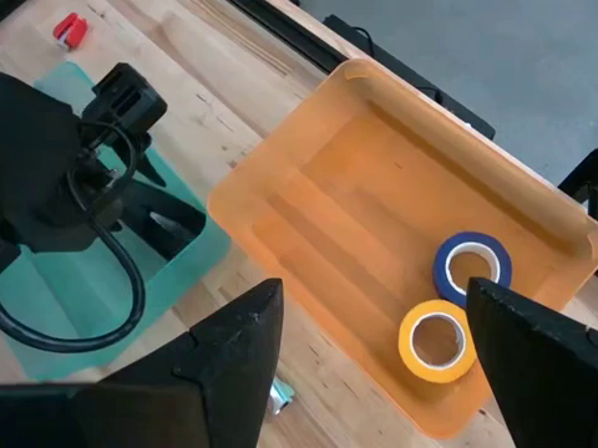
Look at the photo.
Prompt: What should the robot do to move the orange tray located at (335,199) to where the yellow roll located at (439,340) is? Give the distances along the camera's left/right, up/down and forward/back. Roughly is fine.
Response: right: 86 millimetres / down: 119 millimetres / back: 52 millimetres

Prompt: Compared with the blue roll located at (472,265), is the orange tray located at (335,199) on the right or the left in the picture?
Response: left

Prompt: Which vertical direction in the frame gets the blue roll located at (472,265) over to the yellow roll located at (439,340)?
Response: down

